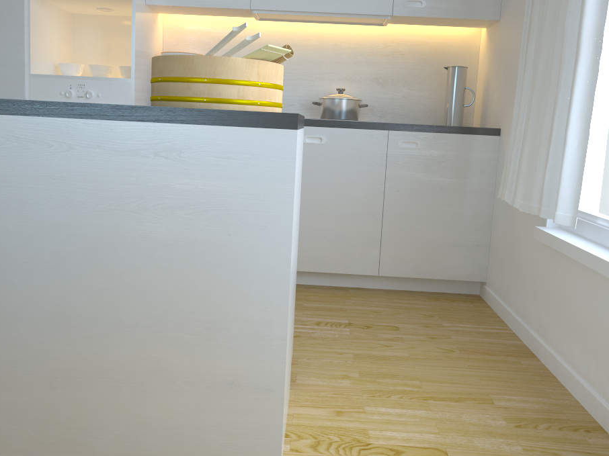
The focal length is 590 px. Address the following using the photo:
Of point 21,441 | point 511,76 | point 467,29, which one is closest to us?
point 21,441

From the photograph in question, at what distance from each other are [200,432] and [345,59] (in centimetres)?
272

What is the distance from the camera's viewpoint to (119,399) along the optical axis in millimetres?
1578

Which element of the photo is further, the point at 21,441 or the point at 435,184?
the point at 435,184

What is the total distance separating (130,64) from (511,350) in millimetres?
2796

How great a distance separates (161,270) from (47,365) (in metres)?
0.40

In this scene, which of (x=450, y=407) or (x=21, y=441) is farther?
(x=450, y=407)

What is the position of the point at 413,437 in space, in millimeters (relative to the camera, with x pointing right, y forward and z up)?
(330, 1838, -633)

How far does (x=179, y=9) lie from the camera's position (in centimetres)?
340

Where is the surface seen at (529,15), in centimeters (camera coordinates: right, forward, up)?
(101, 265, 96)

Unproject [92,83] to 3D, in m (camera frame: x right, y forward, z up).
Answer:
(-1.17, 3.22, 0.79)

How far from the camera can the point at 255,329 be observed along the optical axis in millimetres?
1535

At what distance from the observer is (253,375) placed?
156 centimetres

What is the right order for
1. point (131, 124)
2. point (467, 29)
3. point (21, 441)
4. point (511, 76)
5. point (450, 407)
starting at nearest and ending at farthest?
point (131, 124)
point (21, 441)
point (450, 407)
point (511, 76)
point (467, 29)

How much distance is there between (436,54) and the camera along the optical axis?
12.1ft

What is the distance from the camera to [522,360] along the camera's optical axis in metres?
2.50

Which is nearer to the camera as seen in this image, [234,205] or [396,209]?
[234,205]

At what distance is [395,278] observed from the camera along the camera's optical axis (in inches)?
136

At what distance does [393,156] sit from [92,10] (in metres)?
2.03

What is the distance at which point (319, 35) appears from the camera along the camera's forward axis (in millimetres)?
3697

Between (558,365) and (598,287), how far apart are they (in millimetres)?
429

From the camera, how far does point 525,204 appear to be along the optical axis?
7.83 ft

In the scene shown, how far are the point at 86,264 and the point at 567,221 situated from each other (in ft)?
5.30
